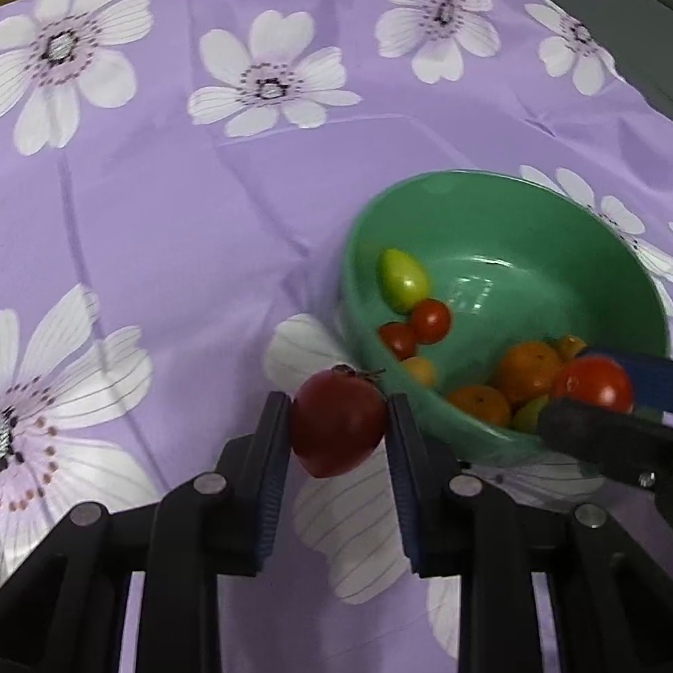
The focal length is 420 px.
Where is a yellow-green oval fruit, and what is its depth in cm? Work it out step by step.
Position in the image: (404, 281)
Edge pixels: (380, 254), (418, 301)
Span in pixels = √((418 − 380)² + (301 − 254)²) = 60 px
Real span ≈ 4.0 cm
Distance = focal length × real span ÷ span in pixels = 420 × 4.0 ÷ 60 = 28.0 cm
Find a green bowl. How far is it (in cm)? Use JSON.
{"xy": [521, 263], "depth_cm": 31.1}
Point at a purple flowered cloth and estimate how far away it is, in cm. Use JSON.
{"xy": [71, 232], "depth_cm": 31.9}
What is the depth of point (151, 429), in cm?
21.7
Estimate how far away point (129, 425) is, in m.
0.212
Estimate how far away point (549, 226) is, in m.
0.286
